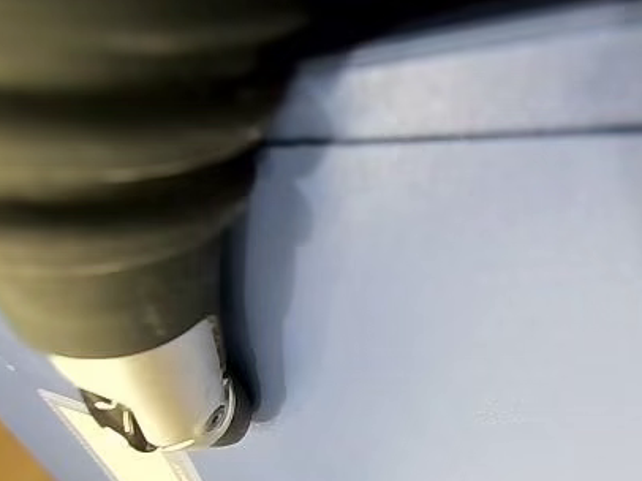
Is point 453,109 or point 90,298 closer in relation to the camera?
point 453,109

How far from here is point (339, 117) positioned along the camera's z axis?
0.232ft

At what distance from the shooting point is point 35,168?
0.066 meters

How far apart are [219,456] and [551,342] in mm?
123

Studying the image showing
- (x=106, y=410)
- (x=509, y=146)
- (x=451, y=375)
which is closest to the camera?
(x=509, y=146)

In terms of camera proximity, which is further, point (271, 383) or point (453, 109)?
point (271, 383)

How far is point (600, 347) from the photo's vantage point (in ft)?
0.208

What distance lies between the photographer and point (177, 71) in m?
0.064

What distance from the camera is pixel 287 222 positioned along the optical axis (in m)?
0.084

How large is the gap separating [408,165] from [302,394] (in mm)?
63

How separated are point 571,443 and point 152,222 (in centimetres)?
7.2

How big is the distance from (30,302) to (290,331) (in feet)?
0.146

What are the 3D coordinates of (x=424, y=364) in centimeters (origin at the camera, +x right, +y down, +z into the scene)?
(1.8, 2.1, 8.3)

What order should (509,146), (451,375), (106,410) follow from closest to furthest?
(509,146), (451,375), (106,410)

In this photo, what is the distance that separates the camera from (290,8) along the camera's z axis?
0.219 ft

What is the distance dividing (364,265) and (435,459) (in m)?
0.044

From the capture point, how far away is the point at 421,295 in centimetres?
7.7

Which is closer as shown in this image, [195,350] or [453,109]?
[453,109]

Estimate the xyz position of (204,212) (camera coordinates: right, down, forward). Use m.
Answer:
(-0.018, -0.004, 0.078)

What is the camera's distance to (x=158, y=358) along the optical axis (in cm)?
9.5

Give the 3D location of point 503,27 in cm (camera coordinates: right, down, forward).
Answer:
(2.0, -2.3, 5.5)

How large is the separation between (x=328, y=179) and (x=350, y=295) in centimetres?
2.0

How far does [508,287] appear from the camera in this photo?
0.224 feet
